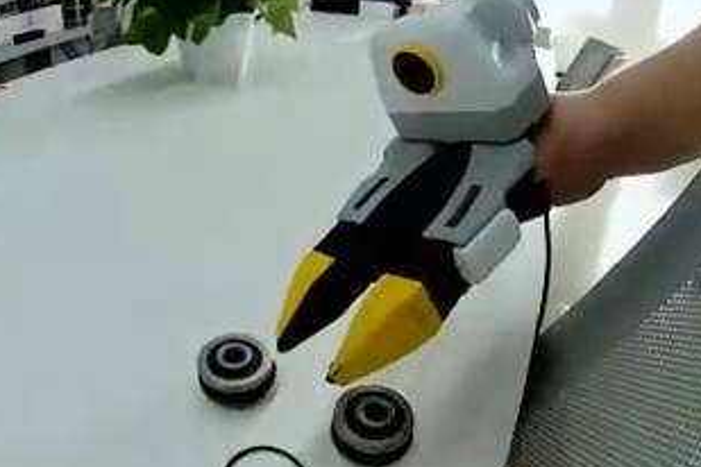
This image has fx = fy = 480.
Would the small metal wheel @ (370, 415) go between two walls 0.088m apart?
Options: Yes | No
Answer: Yes
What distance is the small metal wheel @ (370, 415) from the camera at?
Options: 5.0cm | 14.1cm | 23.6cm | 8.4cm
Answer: 23.6cm
